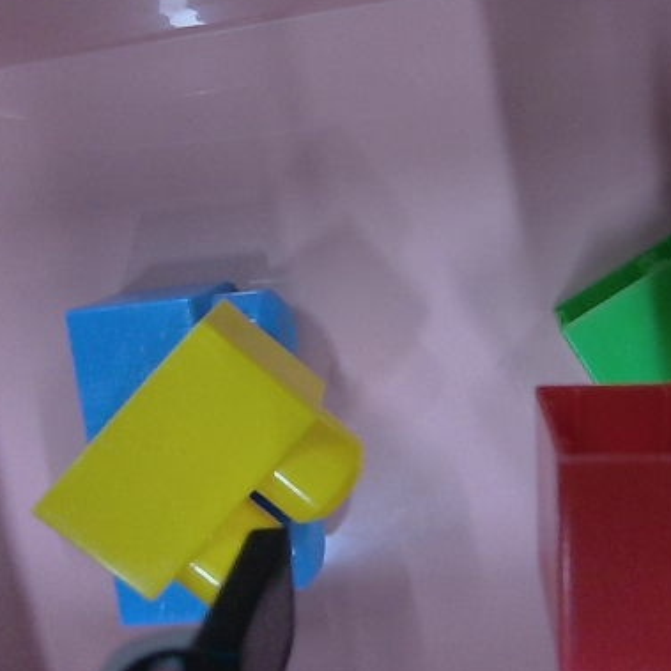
Question: Fingertips to the block seen at 650,473, what's the distance? In cm, please.
Answer: 3.9 centimeters

